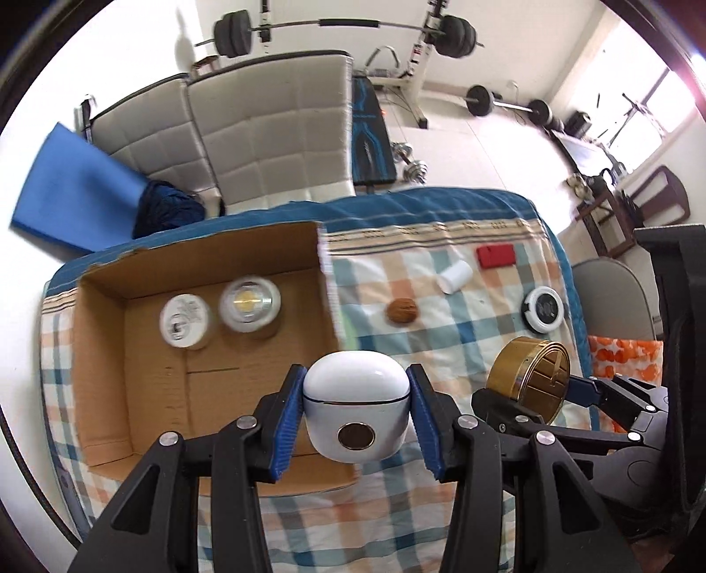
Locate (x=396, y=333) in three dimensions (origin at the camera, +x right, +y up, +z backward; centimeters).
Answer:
(5.5, -4.3, -34.4)

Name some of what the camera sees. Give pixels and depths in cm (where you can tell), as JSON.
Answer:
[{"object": "blue mat", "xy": [75, 199]}, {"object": "white earbud case", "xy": [355, 414], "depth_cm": 9.9}, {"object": "round black-and-white disc", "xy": [544, 309], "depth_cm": 34.5}, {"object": "white cylinder", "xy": [455, 276], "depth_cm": 34.4}, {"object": "red flat case", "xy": [497, 256], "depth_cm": 37.0}, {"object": "chair", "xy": [618, 300]}]

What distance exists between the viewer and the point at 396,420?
0.333ft

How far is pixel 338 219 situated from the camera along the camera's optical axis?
0.38 m

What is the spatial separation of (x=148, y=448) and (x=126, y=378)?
0.351ft

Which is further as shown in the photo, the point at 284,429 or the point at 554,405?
the point at 554,405

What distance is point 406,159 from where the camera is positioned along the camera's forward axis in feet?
4.26

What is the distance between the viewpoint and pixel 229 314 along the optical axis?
0.27 meters

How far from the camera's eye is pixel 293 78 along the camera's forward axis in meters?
0.45

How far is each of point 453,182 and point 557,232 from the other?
0.81 m

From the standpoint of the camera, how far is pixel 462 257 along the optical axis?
376 mm

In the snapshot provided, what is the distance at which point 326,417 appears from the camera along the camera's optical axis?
0.10 meters

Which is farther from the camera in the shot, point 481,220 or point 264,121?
point 264,121

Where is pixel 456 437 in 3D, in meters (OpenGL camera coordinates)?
(0.032, -0.042, -0.072)

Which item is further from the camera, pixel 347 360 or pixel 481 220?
pixel 481 220

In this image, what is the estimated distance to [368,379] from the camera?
0.10m

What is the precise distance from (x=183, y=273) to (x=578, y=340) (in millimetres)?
610

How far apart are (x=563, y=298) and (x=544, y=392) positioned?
0.33 meters
